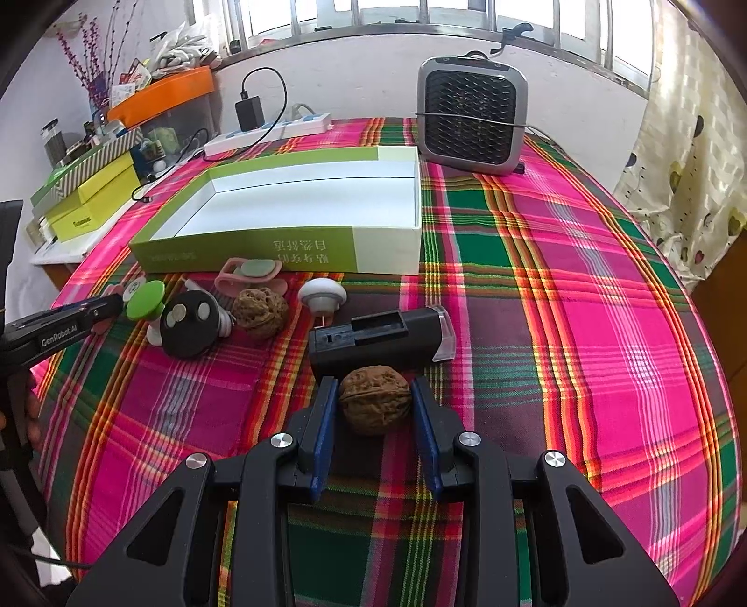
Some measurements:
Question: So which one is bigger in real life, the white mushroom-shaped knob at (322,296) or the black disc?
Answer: black disc

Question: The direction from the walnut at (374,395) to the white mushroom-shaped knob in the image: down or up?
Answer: up

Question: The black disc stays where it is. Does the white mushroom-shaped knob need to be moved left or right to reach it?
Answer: left

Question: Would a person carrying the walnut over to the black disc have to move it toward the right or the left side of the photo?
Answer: left

